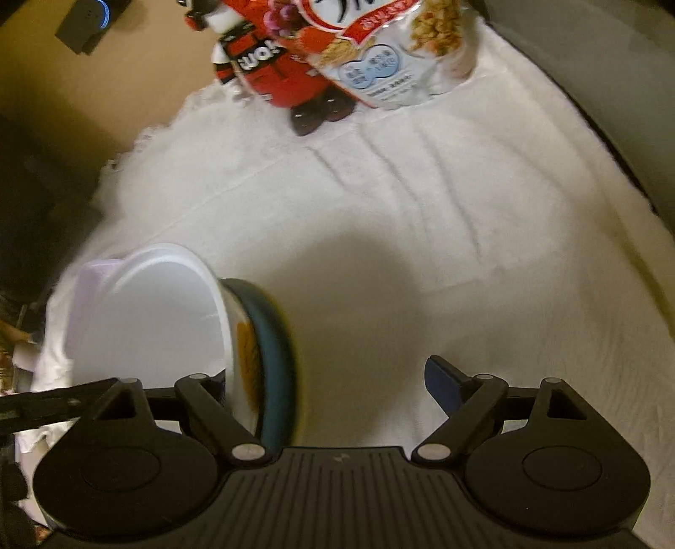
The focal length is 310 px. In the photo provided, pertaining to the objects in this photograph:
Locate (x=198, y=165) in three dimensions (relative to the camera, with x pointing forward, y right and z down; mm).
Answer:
(399, -200, -163)

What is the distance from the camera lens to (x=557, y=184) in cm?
16.5

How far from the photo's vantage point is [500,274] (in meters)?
0.168

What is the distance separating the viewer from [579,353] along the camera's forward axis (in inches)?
4.91

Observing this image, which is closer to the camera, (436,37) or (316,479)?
(316,479)

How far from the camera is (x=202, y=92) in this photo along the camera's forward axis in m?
0.379

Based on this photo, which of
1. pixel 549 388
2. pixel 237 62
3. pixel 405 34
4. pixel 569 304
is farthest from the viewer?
pixel 237 62

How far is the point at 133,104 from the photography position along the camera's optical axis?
0.376 m

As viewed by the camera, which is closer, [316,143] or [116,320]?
[116,320]

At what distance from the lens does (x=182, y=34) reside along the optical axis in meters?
0.294

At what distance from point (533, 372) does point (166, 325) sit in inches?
7.91

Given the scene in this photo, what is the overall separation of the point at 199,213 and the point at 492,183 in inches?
13.77

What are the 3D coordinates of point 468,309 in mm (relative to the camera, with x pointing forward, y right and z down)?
(172, 76, 18)

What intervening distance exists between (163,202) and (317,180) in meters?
0.288

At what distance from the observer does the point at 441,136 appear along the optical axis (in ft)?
0.774

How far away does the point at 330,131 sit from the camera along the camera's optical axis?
12.57 inches

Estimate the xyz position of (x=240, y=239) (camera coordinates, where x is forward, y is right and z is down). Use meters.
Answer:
(0.312, -0.100, -0.040)

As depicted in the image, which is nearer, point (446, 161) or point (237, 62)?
point (446, 161)

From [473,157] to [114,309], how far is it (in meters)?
0.262

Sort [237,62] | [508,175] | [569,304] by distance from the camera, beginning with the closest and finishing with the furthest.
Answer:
[569,304] < [508,175] < [237,62]

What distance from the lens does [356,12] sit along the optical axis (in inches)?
7.85

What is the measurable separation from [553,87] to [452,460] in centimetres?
24.3

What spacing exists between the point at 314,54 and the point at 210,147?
22.6 cm
